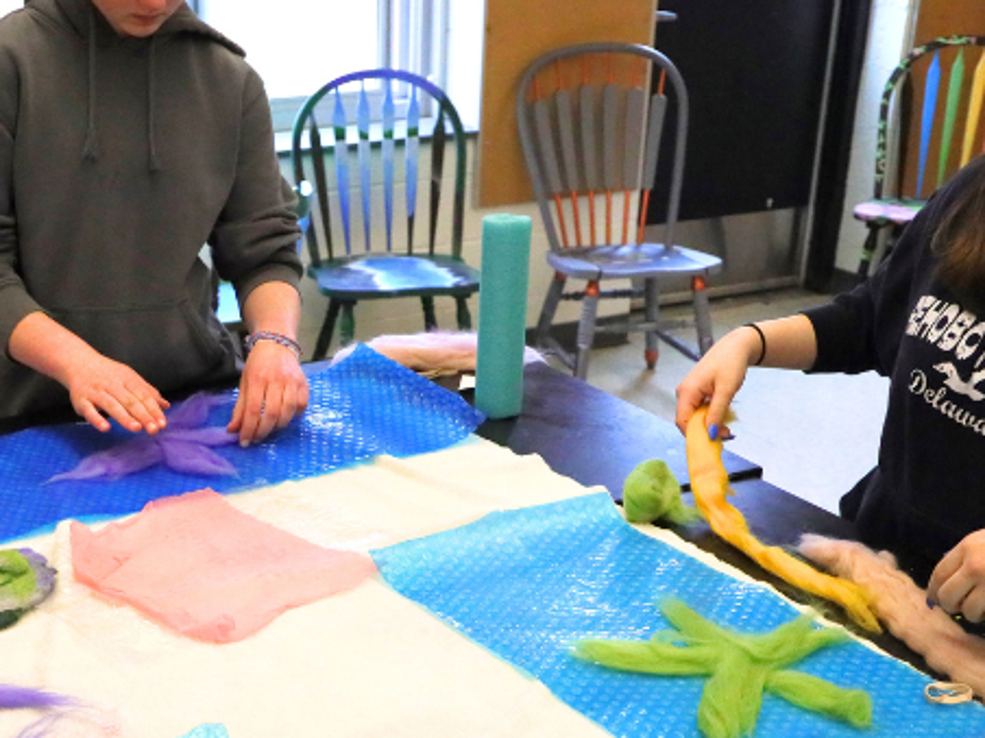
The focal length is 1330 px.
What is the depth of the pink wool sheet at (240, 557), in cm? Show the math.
Opposite edges: (70, 529), (373, 573)
Physical span: about 35.0 cm
Span in the image = sqrt((373 - 70)^2 + (573 - 529)^2) = 306 px
Depth = focal length * physical span / span in the image = 1330 * 35.0 / 306 = 152.1 cm
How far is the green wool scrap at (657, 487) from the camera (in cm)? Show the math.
Opposite edges: (624, 515), (701, 515)
Physical span: about 9.3 cm
Span in the image = 701 - 624 = 77 px
Depth = focal length * physical span / span in the image = 1330 * 9.3 / 77 = 160.6 cm
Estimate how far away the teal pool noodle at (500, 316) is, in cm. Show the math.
Opposite edges: (507, 214), (497, 419)
Physical span: about 29.2 cm
Span in the image = sqrt((507 - 497)^2 + (419 - 214)^2) = 205 px
Depth = focal length * physical span / span in the image = 1330 * 29.2 / 205 = 189.4 cm
